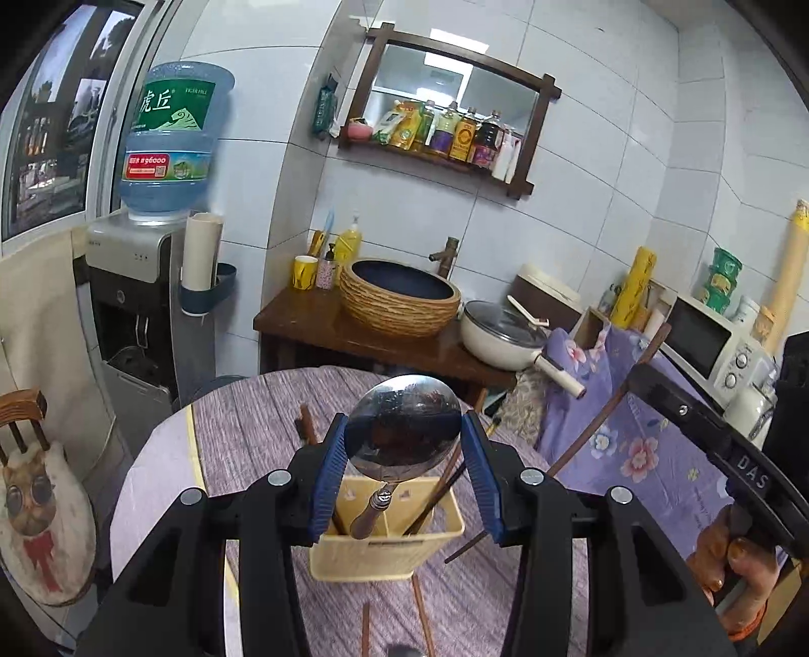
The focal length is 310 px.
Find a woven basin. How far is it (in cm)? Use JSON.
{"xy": [400, 298], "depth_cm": 80.9}
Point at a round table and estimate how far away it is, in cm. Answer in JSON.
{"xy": [243, 430], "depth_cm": 45.6}
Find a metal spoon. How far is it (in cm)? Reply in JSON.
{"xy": [405, 432], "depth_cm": 11.1}
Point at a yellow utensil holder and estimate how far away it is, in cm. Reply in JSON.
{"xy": [390, 559], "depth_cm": 26.6}
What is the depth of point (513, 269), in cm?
121.1
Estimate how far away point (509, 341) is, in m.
0.83
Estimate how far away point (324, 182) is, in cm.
104.5
